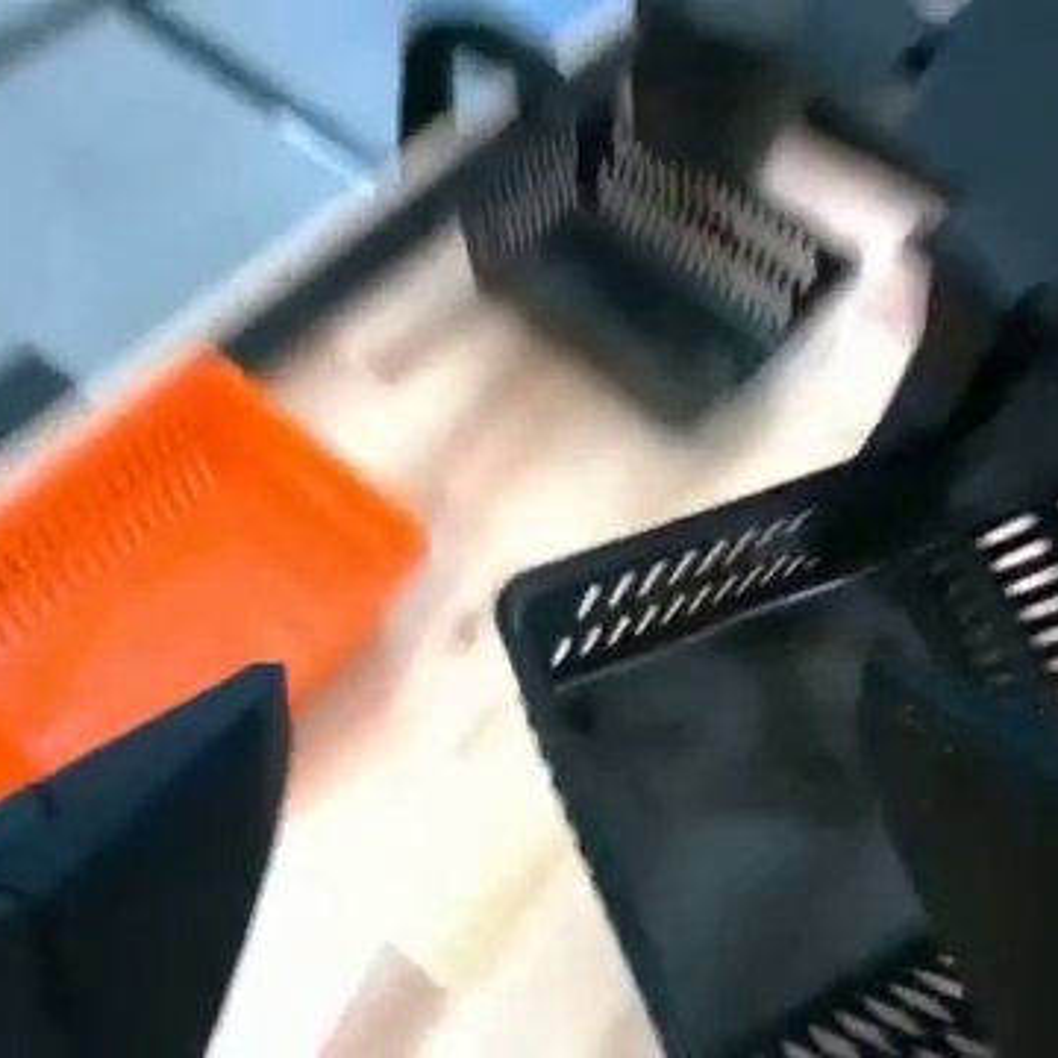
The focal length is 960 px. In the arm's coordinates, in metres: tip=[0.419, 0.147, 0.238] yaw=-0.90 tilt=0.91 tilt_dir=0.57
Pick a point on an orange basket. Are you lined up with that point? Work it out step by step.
Orange basket: pixel (195, 553)
Where the gripper would land if it went straight down: (433, 979)
Gap right in the image ≈ -0.097 m
Gap up in the image ≈ 0.148 m
Image right, in the arm's axes = (cos(yaw), sin(yaw)) = (cos(-0.90), sin(-0.90)) = (0.622, -0.783)
Image up, in the arm's axes = (-sin(yaw), cos(yaw)) = (0.783, 0.622)
Move = gap right * image right + gap up * image up = -0.097 * (0.622, -0.783) + 0.148 * (0.783, 0.622) = (0.056, 0.168) m
Target = tip + move = (0.419, 0.147) + (0.056, 0.168) = (0.475, 0.315) m
Distance to move = sqrt(0.056^2 + 0.168^2) = 0.177 m
Lined up (within 0.02 m)? 0.177 >= 0.02, so no
